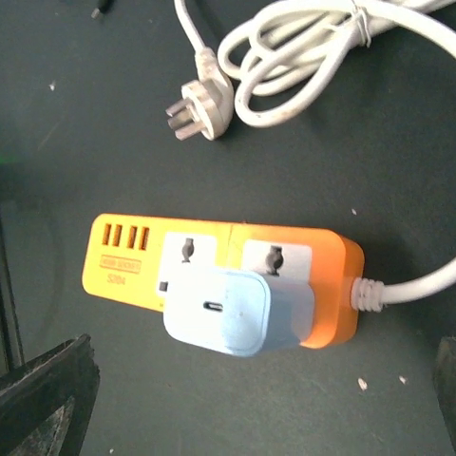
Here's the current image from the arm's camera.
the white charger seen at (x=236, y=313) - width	27 mm
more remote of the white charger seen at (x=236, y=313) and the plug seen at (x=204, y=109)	The plug
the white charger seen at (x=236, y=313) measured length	56 mm
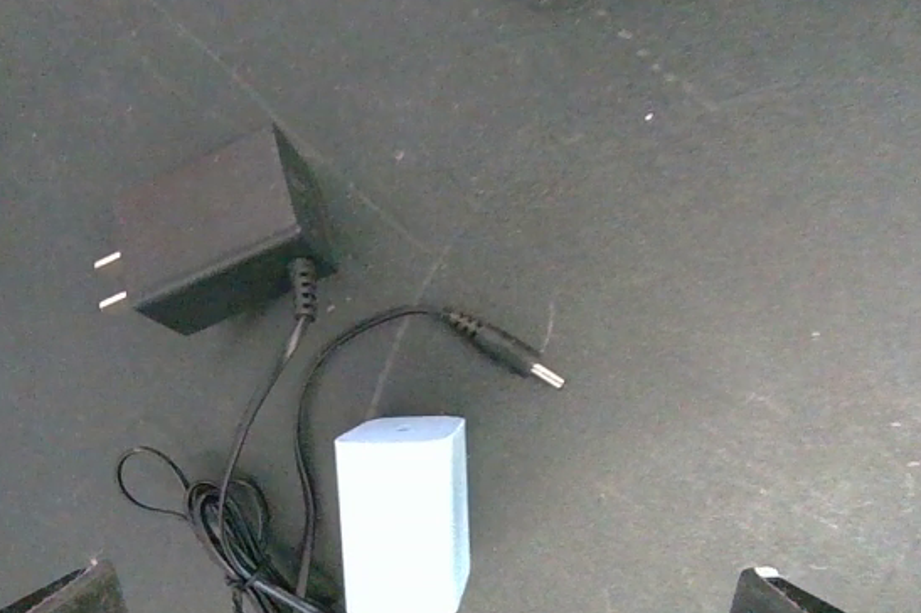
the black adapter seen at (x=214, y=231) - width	38 mm
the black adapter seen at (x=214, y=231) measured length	56 mm
